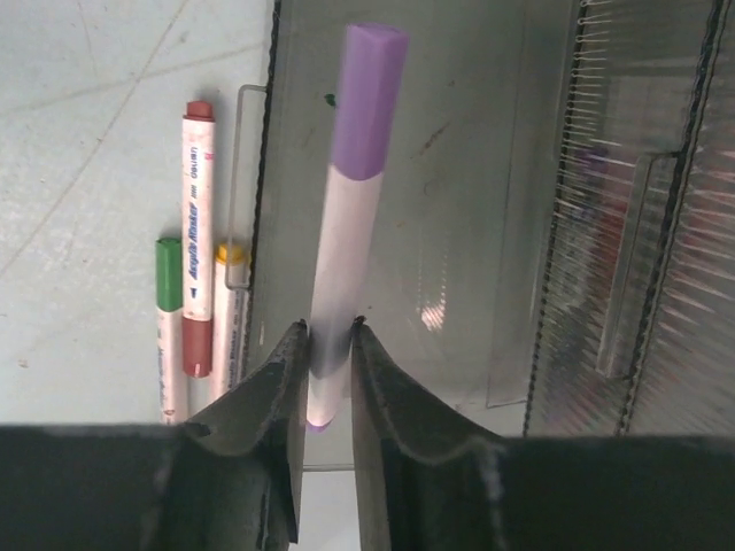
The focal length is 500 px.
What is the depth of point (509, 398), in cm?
28.4
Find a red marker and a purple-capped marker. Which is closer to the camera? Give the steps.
Red marker: at (196, 121), depth ~ 18.9 cm
Purple-capped marker: at (376, 43), depth ~ 9.2 cm
Compare the depths: 9.2 < 18.9
Answer: purple-capped marker
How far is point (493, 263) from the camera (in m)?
0.25
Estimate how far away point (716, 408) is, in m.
0.12
